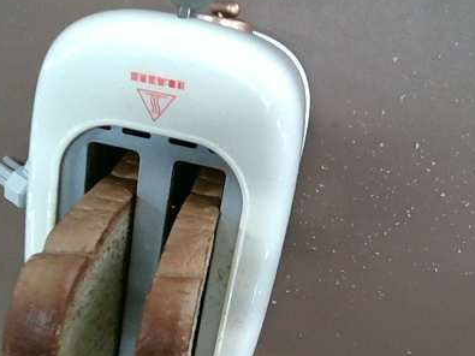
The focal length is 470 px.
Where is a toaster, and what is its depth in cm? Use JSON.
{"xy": [186, 88], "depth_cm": 19.9}
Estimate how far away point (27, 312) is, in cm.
16.2
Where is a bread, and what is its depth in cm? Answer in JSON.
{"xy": [170, 313], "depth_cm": 16.4}
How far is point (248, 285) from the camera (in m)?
0.230
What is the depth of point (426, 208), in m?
0.374
